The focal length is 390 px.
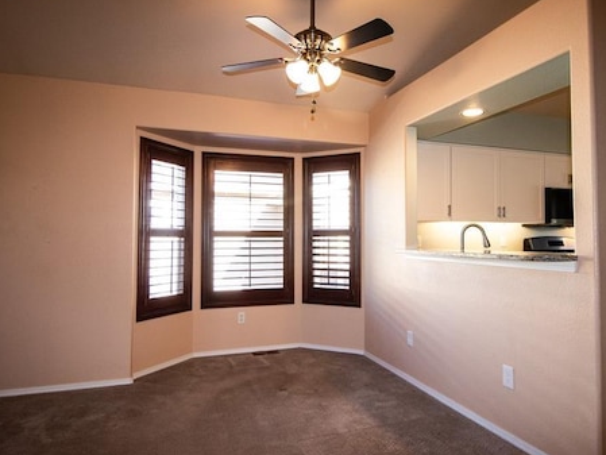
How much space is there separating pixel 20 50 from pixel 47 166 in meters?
0.91

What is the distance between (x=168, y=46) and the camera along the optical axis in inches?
115

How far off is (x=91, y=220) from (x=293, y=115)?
7.12 ft

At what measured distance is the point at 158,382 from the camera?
352 centimetres

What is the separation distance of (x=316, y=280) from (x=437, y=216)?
154cm

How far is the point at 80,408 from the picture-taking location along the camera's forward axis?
3015 mm

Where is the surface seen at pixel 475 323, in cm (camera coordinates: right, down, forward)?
(122, 67, 267)

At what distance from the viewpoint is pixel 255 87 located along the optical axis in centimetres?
365

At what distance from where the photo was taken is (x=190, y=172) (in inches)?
170

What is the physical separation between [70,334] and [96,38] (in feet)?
7.82

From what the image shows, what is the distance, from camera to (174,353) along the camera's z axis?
4.06 m

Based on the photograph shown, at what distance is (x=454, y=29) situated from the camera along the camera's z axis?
2.59 metres

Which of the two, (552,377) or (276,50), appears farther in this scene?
(276,50)

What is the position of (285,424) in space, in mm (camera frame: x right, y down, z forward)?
(-116, 1356, 2677)

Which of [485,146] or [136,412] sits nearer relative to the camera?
[136,412]

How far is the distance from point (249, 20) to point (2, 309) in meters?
3.10

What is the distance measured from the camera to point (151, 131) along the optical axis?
12.4 feet

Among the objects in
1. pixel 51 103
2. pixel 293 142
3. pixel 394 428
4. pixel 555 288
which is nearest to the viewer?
pixel 555 288

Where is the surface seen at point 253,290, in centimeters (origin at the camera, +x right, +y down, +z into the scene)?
(-56, 72, 446)

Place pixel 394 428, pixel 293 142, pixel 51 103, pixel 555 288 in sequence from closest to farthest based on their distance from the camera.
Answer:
pixel 555 288
pixel 394 428
pixel 51 103
pixel 293 142

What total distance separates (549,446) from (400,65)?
2.81 m

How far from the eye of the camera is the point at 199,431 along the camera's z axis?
103 inches

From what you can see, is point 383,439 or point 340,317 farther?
point 340,317
